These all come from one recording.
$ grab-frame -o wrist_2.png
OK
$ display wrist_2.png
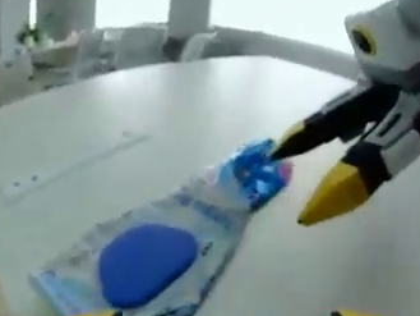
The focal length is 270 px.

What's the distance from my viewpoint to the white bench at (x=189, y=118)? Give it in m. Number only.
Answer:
0.606
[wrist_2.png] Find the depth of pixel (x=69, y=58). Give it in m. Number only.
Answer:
2.471
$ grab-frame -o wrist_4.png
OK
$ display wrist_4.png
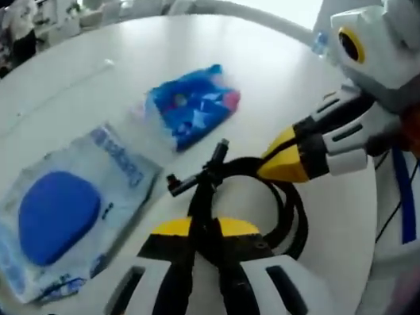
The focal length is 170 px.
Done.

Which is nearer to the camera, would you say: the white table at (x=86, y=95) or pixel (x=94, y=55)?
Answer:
white table at (x=86, y=95)
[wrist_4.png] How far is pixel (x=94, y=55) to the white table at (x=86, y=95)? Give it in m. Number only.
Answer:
0.212
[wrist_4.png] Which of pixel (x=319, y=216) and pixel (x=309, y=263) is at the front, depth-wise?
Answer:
pixel (x=309, y=263)
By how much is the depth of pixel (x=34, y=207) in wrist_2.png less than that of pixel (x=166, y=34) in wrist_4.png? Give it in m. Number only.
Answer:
0.140
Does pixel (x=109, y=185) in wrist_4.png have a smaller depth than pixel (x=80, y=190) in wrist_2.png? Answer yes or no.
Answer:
yes
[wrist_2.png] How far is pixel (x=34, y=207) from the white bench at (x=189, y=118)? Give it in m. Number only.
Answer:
0.385
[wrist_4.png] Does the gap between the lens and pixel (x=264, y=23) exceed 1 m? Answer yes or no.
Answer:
yes
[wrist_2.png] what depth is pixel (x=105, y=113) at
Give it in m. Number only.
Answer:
0.614
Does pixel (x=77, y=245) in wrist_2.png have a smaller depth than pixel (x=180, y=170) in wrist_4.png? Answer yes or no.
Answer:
no
